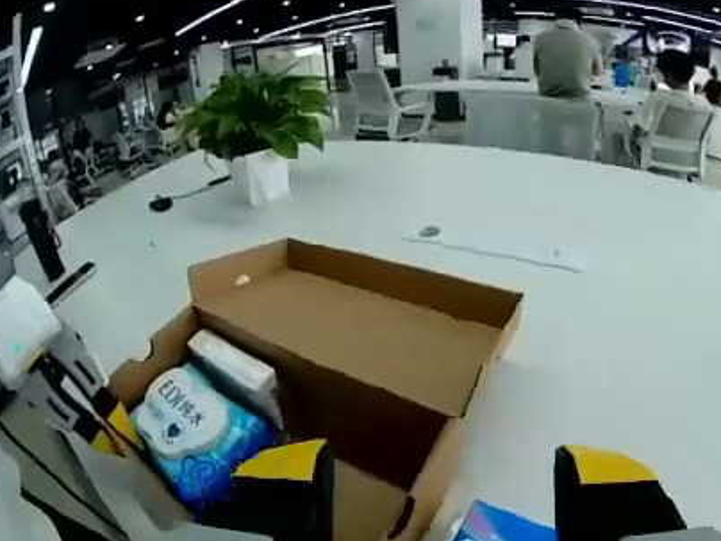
1. Camera distance of pixel (206, 49)?
I'd estimate 5.52 meters.
2. What's the camera's distance to pixel (389, 118)?
Roughly 2.59 meters.
3. Which of these is closer to the viewer: pixel (527, 0) or pixel (668, 381)?
Going with pixel (668, 381).
4. Tell me the distance from the viewpoint to pixel (580, 109).
1.02 meters or so.
